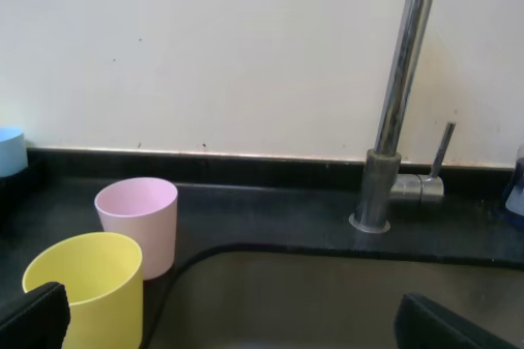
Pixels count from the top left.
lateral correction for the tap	right
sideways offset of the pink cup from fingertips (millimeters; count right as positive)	-88
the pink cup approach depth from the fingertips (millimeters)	170
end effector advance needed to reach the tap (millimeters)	285
